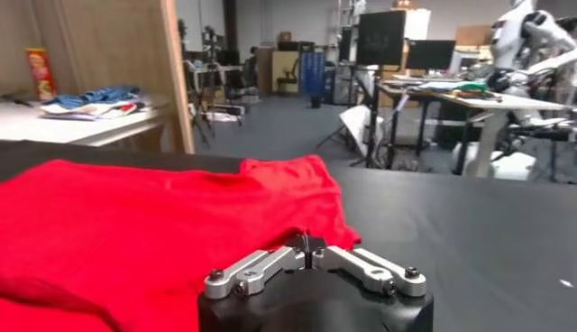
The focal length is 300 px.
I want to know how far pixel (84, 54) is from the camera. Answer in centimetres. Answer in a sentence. Looking through the camera, pixel (84, 54) is about 133 cm away.
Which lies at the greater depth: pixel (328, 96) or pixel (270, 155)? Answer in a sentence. For pixel (328, 96) versus pixel (270, 155), the deeper object is pixel (328, 96).
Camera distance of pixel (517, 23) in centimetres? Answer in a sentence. From the viewpoint of this photo, pixel (517, 23) is 201 cm away.
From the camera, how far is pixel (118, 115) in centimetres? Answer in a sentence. From where the picture was taken, pixel (118, 115) is about 94 cm away.
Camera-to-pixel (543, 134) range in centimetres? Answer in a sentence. Seen from the camera, pixel (543, 134) lies at a depth of 114 cm.
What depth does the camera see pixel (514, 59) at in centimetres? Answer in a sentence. Looking through the camera, pixel (514, 59) is about 211 cm away.
